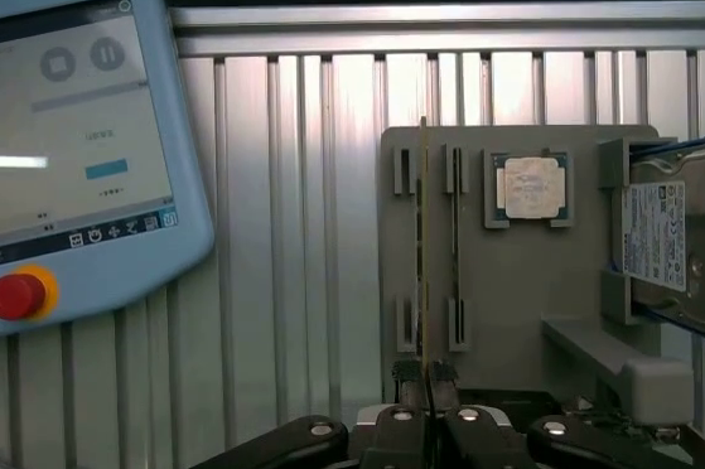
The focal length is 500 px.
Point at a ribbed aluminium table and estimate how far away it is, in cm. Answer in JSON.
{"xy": [300, 214], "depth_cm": 36.9}
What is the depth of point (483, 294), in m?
0.364
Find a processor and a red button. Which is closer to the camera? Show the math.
Processor: pixel (529, 188), depth ≈ 35.2 cm
Red button: pixel (18, 296), depth ≈ 30.7 cm
Compare the depths: 30.7 < 35.2
Answer: red button
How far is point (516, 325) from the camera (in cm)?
36.5
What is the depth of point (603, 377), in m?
0.265
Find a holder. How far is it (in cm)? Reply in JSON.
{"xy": [526, 301], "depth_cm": 36.5}
